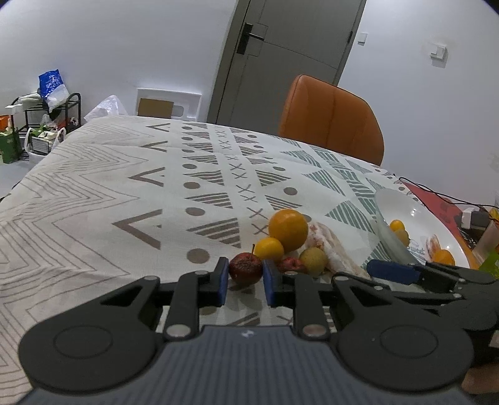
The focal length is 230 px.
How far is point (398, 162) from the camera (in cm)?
101.8
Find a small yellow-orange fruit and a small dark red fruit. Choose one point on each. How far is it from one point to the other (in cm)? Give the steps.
Small yellow-orange fruit: at (269, 248), depth ≈ 18.8 cm
Small dark red fruit: at (245, 268), depth ≈ 14.6 cm
Difference across the image ≈ 2.0 cm
Depth difference = 18.8 - 14.6 = 4.2 cm
Straight-line distance = sqrt(difference across the image^2 + depth difference^2) = sqrt(2.0^2 + 4.2^2) = 4.7 cm
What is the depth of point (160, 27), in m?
1.094
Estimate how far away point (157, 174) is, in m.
0.254
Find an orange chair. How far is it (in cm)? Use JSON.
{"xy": [330, 120], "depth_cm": 75.5}
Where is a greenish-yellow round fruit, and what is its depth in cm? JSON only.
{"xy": [313, 258], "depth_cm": 19.1}
